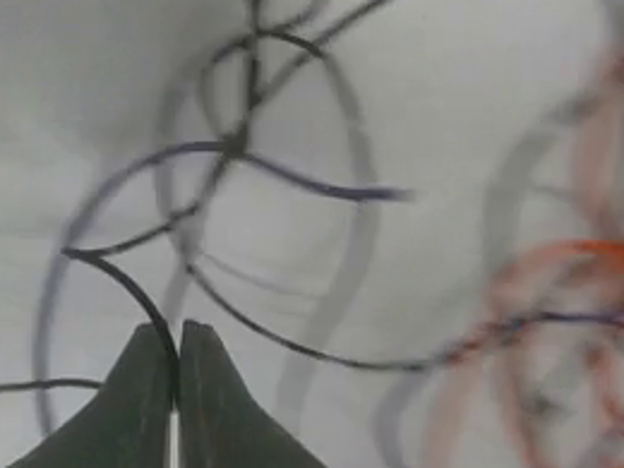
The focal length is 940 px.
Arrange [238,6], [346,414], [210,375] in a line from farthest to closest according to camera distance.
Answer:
[346,414], [238,6], [210,375]

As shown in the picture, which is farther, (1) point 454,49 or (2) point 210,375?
(1) point 454,49

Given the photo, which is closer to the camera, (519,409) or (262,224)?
(262,224)

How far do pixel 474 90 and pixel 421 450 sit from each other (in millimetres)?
91

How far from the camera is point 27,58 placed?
0.184 m

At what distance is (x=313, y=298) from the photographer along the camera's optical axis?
21.5 centimetres

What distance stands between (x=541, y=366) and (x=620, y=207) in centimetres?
4.2

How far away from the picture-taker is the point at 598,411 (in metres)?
0.239

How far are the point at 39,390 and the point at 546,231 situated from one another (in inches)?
4.79

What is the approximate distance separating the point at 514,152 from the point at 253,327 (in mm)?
69

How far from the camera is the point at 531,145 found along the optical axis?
0.207m

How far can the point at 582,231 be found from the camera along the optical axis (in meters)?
0.217

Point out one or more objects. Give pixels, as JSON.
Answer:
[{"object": "strand", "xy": [130, 289]}]

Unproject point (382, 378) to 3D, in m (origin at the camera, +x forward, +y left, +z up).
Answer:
(0.227, -0.016, -0.034)

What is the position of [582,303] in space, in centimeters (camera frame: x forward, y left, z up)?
(22.5, -6.1, -1.6)

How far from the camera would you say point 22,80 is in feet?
0.610

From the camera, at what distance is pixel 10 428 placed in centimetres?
21.9

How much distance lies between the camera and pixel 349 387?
227 mm
